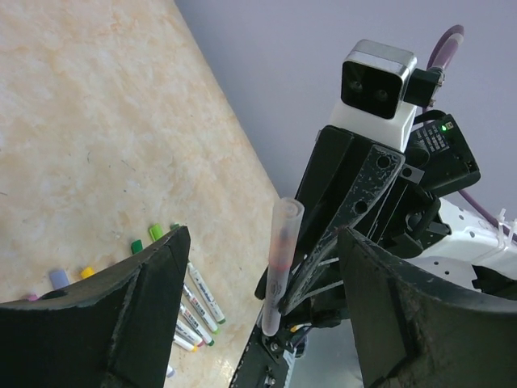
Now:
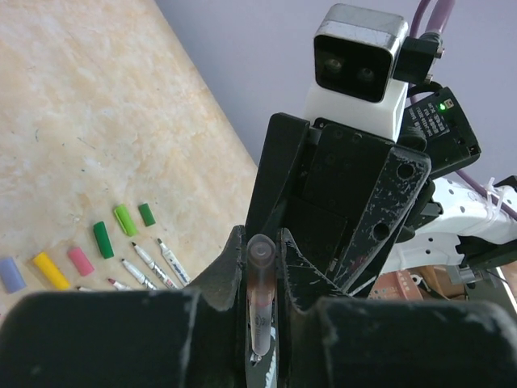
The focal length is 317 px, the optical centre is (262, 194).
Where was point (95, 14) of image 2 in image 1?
[141, 47]
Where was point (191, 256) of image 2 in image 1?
[215, 276]
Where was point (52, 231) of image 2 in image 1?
[97, 247]
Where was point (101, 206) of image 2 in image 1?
[138, 225]
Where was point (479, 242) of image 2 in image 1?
[496, 278]
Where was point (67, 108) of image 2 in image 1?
[114, 133]
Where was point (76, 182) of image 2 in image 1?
[118, 201]
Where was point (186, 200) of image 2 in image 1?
[212, 221]
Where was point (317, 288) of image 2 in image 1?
on the gripper
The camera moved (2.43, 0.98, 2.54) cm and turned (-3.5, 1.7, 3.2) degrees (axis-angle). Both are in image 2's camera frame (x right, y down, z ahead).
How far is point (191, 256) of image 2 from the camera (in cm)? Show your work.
In image 1: (215, 276)
Lens distortion: small
With the camera's turn undone = (215, 276) rotated by (3.5, -1.7, -3.2) degrees = (210, 259)
Parallax in x = 210 - 191 = 19 px
Pixels from centre = 210 - 262 = -52 px
Depth = (focal length * move right - pixels from centre * move ahead) / parallax = (317 * 2.43 - (-52) * 2.54) / 19 = (770.31 - (-132.08)) / 19 = 902.39 / 19 = 47.5 cm
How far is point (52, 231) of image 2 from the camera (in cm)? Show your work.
In image 1: (97, 247)
Lens distortion: small
With the camera's turn undone = (97, 247) rotated by (3.5, -1.7, -3.2) degrees = (89, 237)
Parallax in x = 89 - 52 = 37 px
Pixels from centre = 89 - 262 = -173 px
Depth = (focal length * move right - pixels from centre * move ahead) / parallax = (317 * 2.43 - (-173) * 2.54) / 37 = (770.31 - (-439.42)) / 37 = 1209.73 / 37 = 32.7 cm
